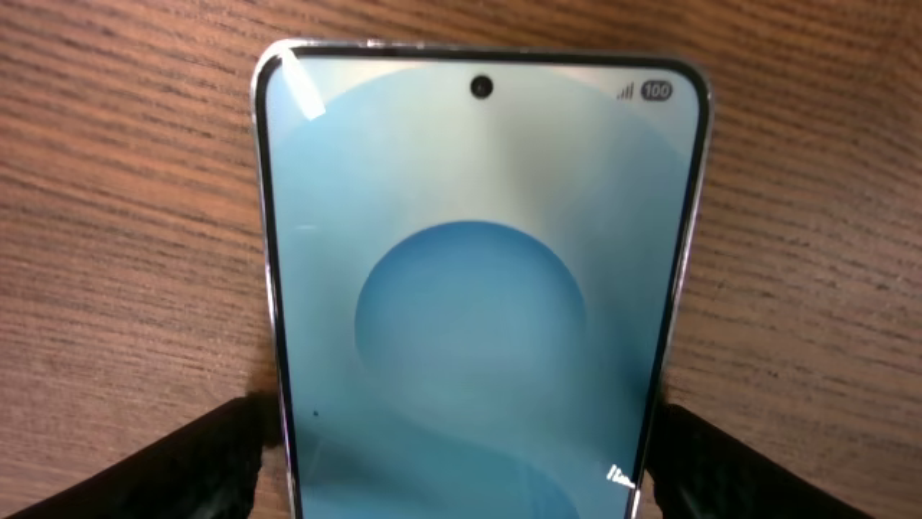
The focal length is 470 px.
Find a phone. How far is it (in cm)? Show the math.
Location: (481, 172)
Edges: (267, 278), (680, 278)
Size in pixels = 680 - 267 = 413 px
Physical size ≈ 7.4 cm
Distance = focal length · physical size / size in pixels = 470 · 7.4 / 413 = 8.4 cm
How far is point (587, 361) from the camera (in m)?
0.087
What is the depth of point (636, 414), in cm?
9.1
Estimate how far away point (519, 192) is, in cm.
7.8
